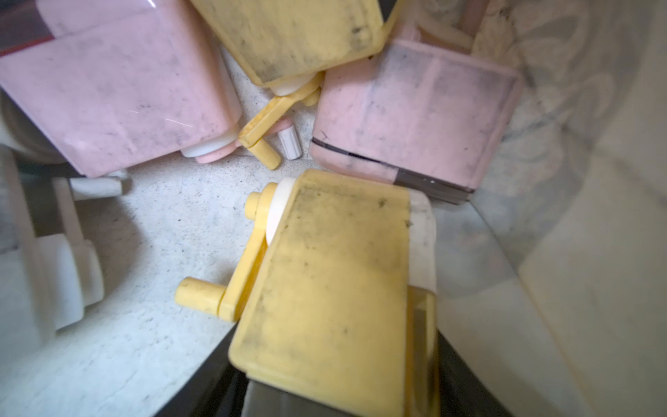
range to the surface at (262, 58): 9.2 cm
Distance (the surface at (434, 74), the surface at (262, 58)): 6.9 cm
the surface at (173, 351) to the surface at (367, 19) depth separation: 3.0 cm
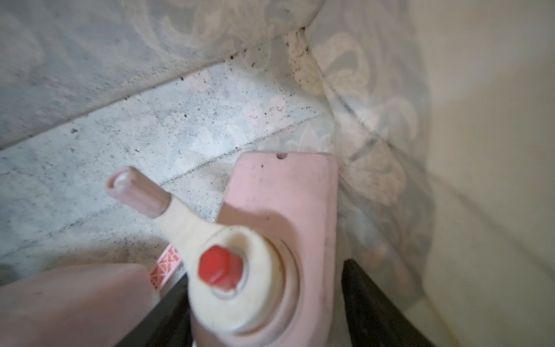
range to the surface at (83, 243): 14.8 cm
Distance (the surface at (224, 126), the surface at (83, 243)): 13.5 cm
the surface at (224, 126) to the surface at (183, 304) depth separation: 8.3 cm
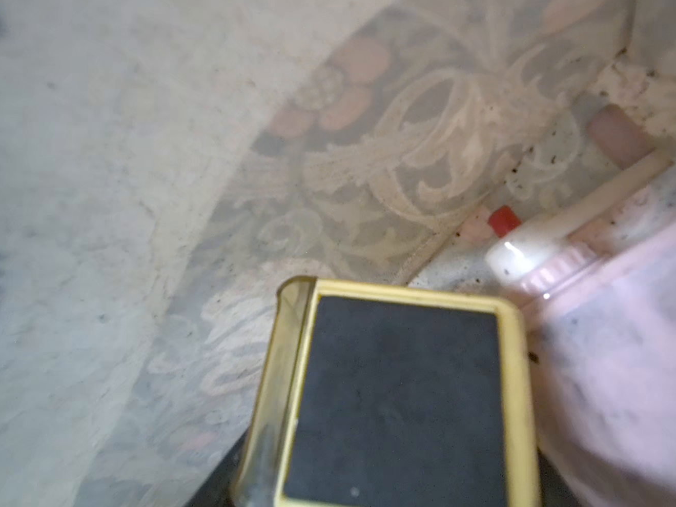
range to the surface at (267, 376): 7.2 cm
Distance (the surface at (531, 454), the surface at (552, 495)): 1.2 cm
